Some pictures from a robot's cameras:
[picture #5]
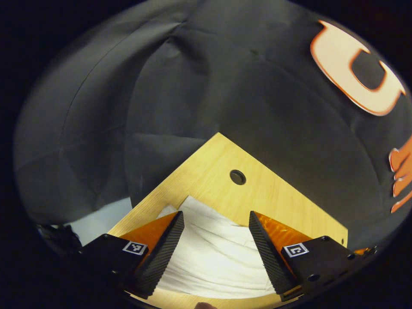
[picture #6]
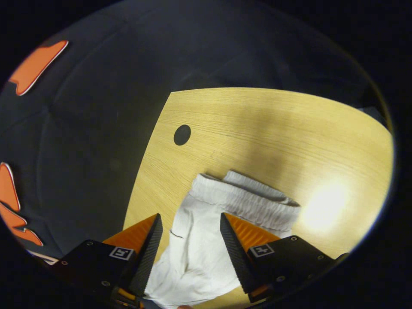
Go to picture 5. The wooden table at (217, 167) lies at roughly 37.3 cm from the camera.
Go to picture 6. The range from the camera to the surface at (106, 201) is 37.2 cm.
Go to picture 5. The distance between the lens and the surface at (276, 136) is 36.5 cm.
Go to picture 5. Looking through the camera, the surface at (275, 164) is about 43.1 cm away.
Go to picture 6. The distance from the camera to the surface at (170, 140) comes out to 36.9 cm.
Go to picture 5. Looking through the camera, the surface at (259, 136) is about 40.1 cm away.
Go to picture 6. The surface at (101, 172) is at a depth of 32.5 cm.
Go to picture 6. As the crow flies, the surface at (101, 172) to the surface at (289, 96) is 51.2 cm.
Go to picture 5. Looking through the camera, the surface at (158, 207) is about 23.1 cm away.
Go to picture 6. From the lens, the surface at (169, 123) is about 38.8 cm away.
